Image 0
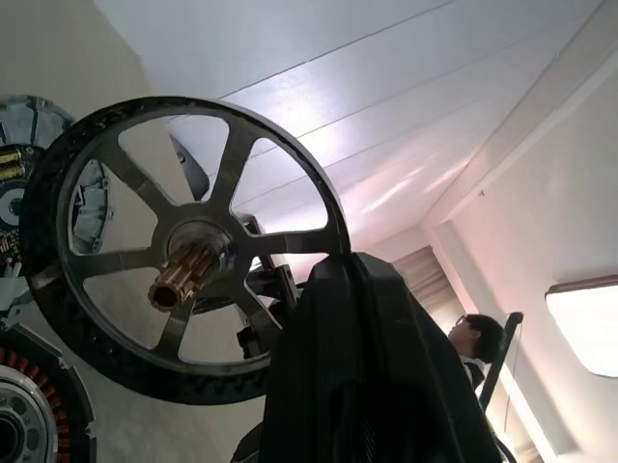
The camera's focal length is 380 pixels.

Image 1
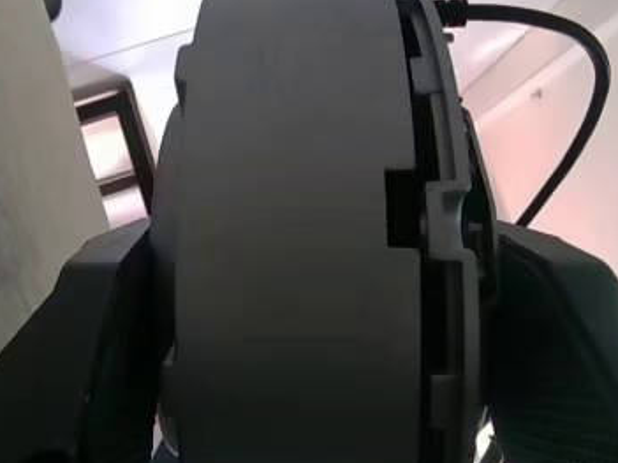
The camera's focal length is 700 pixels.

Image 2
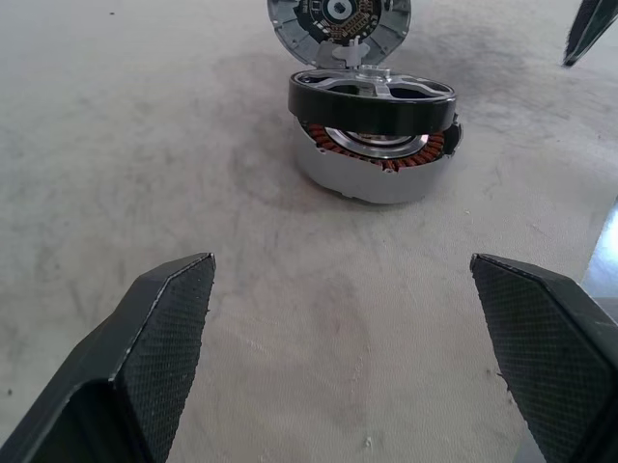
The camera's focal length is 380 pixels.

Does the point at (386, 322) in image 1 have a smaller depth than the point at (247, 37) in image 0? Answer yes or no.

yes

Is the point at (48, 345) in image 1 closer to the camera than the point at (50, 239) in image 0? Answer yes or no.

yes

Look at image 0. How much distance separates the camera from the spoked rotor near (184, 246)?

approximately 10.3 centimetres

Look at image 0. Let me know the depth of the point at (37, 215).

approximately 10.6 centimetres

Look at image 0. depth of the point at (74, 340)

approximately 11.0 centimetres

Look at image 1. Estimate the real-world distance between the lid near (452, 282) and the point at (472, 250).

approximately 1.0 centimetres

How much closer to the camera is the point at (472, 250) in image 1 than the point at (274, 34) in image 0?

79.5 centimetres

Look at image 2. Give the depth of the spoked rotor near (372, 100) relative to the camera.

approximately 16.7 centimetres

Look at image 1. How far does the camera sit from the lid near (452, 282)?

approximately 8.0 centimetres

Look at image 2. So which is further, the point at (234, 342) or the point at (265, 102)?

the point at (265, 102)

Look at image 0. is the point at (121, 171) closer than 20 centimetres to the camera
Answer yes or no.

yes

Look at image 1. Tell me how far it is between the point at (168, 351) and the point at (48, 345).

approximately 1.8 centimetres

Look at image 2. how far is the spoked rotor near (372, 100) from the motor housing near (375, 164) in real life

approximately 2.9 centimetres

